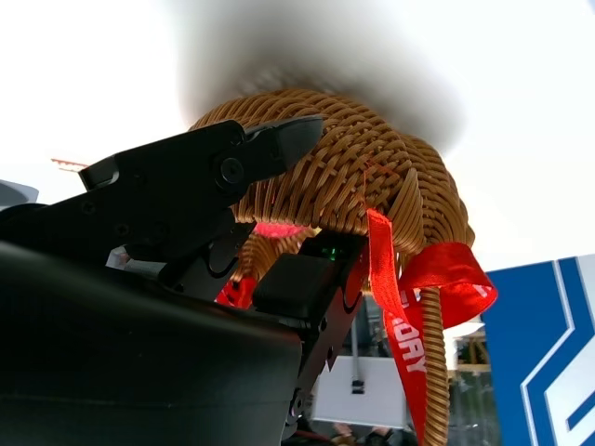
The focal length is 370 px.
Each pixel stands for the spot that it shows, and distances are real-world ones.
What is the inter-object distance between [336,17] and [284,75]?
45mm

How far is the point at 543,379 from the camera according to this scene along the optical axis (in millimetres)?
929

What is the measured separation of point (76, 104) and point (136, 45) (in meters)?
0.070

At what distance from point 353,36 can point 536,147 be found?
180 mm

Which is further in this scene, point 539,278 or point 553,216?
point 539,278

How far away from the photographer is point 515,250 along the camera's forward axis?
550 mm

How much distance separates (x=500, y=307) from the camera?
1048 millimetres

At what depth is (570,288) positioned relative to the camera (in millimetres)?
922

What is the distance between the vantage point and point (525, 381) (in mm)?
957

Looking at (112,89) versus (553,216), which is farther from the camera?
(553,216)

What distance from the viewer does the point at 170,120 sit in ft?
0.781

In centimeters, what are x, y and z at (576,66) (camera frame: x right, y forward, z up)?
(14.7, 19.3, 8.5)

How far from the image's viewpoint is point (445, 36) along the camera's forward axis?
0.175 m

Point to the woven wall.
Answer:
(354, 177)

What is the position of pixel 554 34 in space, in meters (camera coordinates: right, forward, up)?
(0.122, 0.173, 0.091)

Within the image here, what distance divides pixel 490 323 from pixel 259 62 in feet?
3.619

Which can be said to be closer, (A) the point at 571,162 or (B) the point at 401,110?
(B) the point at 401,110

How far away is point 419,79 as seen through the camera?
20.3 cm
